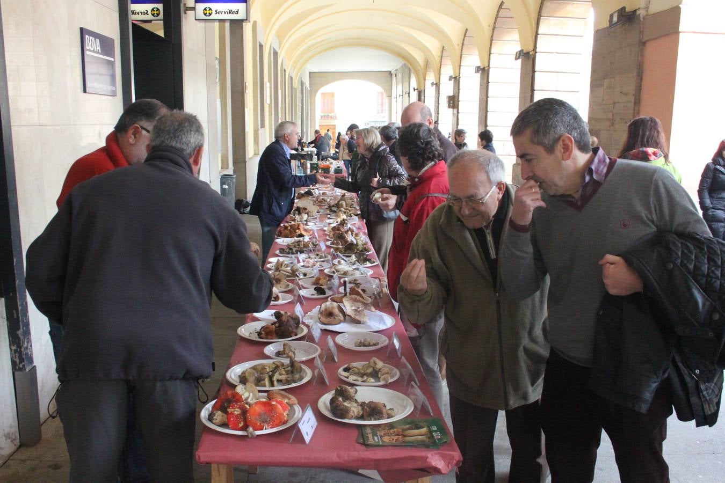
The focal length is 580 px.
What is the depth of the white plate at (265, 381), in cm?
208.2
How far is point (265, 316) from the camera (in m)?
2.721
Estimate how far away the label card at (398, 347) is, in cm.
231.4
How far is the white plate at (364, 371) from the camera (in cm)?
208.0
